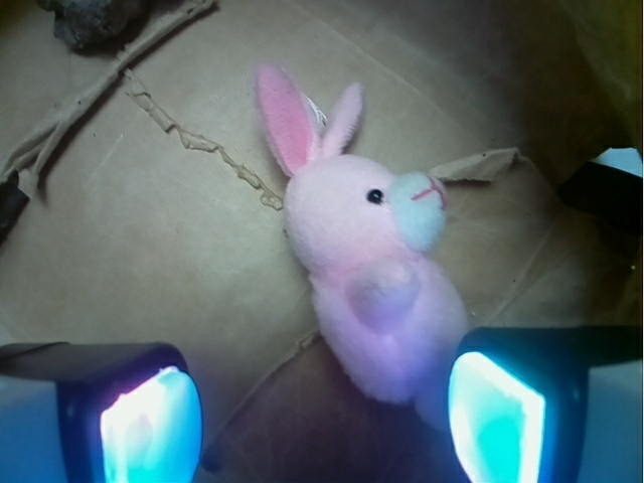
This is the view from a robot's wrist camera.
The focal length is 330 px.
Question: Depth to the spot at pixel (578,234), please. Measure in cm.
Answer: ~10.7 cm.

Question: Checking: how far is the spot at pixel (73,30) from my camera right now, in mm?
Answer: ~99 mm.

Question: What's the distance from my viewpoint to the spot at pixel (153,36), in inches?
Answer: ~4.4 in.

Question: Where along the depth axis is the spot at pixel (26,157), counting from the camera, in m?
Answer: ~0.105 m.

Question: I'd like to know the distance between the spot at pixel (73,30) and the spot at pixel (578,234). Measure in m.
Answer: ~0.182 m.

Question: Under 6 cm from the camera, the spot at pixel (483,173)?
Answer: No.

